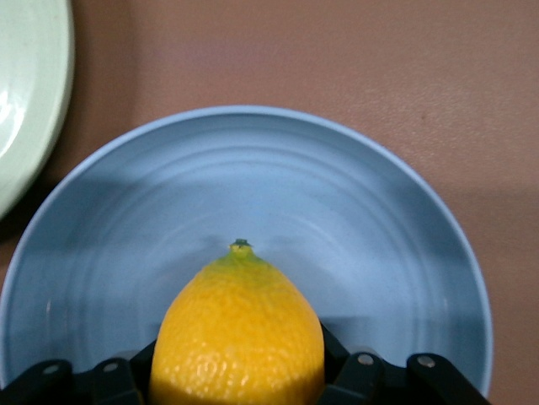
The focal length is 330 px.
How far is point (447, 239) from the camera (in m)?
0.125
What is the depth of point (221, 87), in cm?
14.3
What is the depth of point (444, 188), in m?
0.147
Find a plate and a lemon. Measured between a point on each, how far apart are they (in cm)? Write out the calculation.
Plate: pixel (326, 204), depth ≈ 13.7 cm
Lemon: pixel (240, 339), depth ≈ 8.9 cm
Gap in the image plane ≈ 4.8 cm
Depth gap = 13.7 - 8.9 = 4.8 cm
Straight-line distance = sqrt(gap in the image plane^2 + depth gap^2) = sqrt(4.8^2 + 4.8^2) = 6.8 cm
